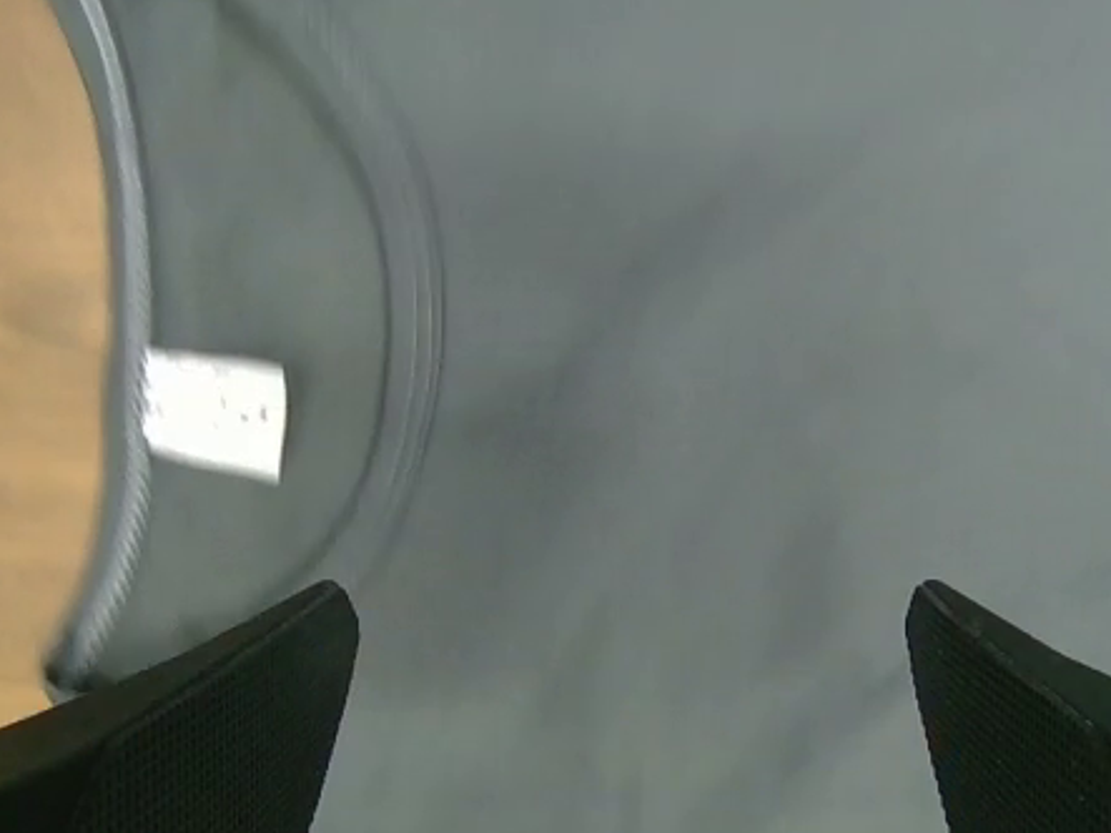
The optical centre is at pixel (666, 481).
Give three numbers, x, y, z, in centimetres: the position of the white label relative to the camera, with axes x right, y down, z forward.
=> (-10.1, -1.7, 22.0)
